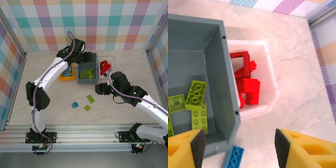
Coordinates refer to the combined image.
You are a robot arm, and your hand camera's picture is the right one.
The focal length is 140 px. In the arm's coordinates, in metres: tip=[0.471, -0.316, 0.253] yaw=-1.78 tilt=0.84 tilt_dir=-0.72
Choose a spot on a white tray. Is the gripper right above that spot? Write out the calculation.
White tray: at (271, 75)
Where the gripper would land: (187, 125)
Gap right in the picture ≈ 0.174 m
Gap up in the picture ≈ 0.117 m
Picture right, in the arm's axes = (cos(yaw), sin(yaw)) = (cos(-1.78), sin(-1.78)) = (-0.208, -0.978)
Picture up, in the arm's axes = (-sin(yaw), cos(yaw)) = (0.978, -0.208)
Move = gap right × picture right + gap up × picture up = 0.174 × (-0.208, -0.978) + 0.117 × (0.978, -0.208) = (0.078, -0.195) m
Goal = tip + move = (0.471, -0.316) + (0.078, -0.195) = (0.549, -0.511) m
Length of the move = √(0.078² + (-0.195)²) = 0.210 m
Lined up (within 0.02 m)? 0.210 ≥ 0.02, so no
